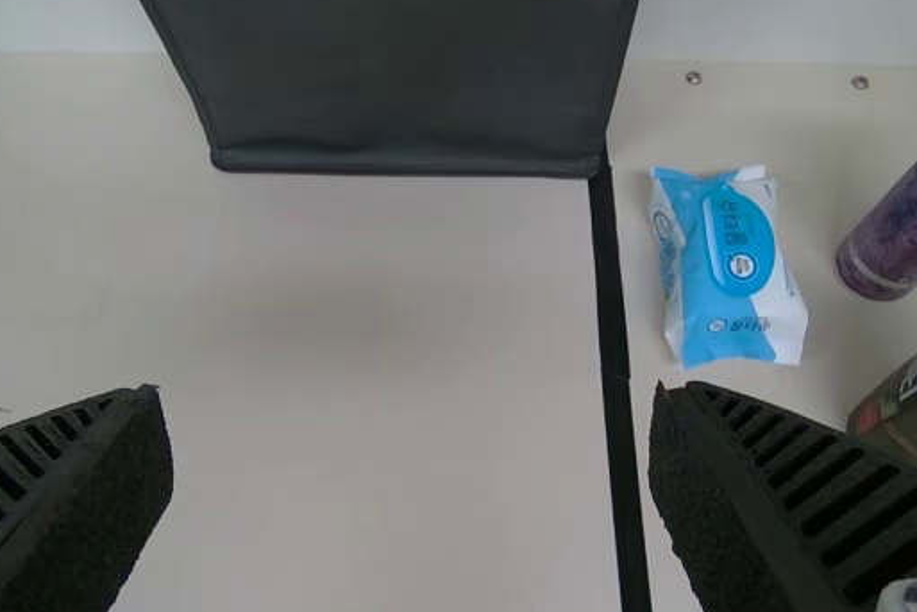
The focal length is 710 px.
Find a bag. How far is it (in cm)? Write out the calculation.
Pixel: (335, 51)
Opposite edges: (170, 53), (622, 53)
Apparent size = 622 - 170 = 452 px
Physical size ~ 28.8 cm
Depth = focal length * physical size / apparent size = 710 * 28.8 / 452 = 45.2 cm
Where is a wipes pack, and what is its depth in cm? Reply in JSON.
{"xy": [735, 305], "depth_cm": 43.9}
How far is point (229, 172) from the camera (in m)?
0.538
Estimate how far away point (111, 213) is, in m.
0.522
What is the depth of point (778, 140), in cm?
56.1
